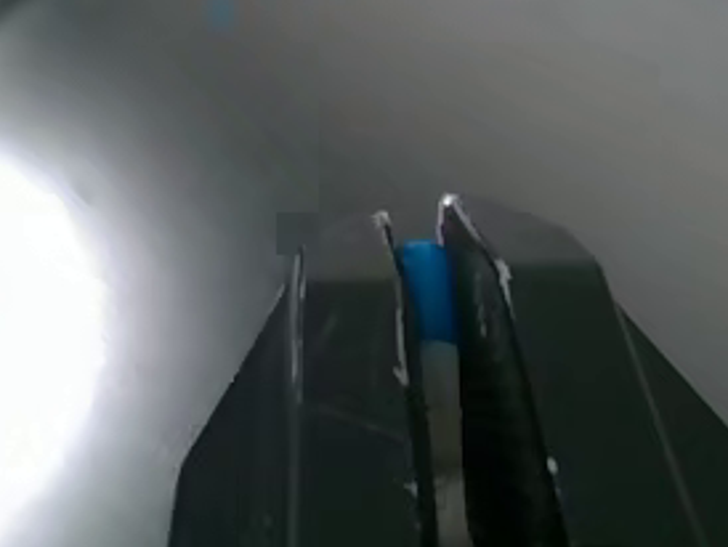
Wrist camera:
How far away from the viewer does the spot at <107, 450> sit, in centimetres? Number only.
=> 11.5
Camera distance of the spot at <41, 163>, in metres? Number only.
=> 0.137
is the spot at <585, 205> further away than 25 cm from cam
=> No.
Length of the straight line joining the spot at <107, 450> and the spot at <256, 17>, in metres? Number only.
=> 0.062
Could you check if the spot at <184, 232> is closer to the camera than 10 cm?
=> No.
